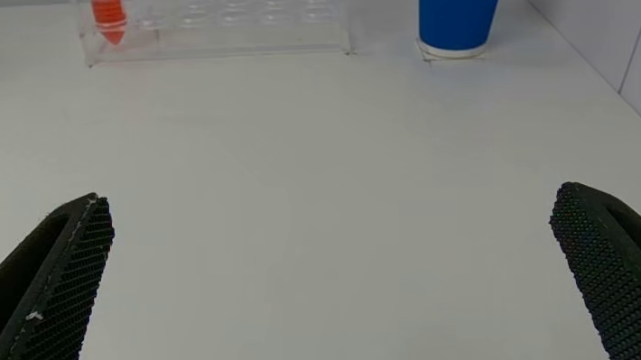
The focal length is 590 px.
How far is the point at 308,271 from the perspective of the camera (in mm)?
309

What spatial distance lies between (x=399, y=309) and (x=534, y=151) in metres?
0.176

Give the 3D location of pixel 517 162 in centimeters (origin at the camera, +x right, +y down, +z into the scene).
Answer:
(12.7, -1.0, 39.1)

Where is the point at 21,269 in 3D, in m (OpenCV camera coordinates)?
(-0.050, 0.015, 0.095)

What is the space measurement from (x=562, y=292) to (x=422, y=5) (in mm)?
299

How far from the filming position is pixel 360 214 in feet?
1.143

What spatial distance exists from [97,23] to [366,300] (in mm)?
368

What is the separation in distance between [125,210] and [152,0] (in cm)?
32.4

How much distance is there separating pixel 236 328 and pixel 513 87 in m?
0.312

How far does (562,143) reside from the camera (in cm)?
41.1

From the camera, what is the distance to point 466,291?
0.972ft

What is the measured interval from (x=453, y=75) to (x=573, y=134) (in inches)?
4.53

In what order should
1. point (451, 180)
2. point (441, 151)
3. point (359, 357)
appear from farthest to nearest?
1. point (441, 151)
2. point (451, 180)
3. point (359, 357)

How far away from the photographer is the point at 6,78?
1.663 ft

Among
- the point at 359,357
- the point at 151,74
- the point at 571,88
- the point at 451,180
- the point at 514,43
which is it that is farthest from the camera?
the point at 514,43

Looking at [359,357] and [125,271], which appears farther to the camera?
[125,271]

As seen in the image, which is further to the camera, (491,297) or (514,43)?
(514,43)

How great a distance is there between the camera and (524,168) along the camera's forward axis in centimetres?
38.7

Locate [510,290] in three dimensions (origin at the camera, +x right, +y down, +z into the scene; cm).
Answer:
(9.5, 5.6, 29.6)

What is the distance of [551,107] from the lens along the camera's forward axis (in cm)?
45.2

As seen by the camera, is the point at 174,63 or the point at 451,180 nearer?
the point at 451,180

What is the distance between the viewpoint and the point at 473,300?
0.956 feet

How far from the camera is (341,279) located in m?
0.304
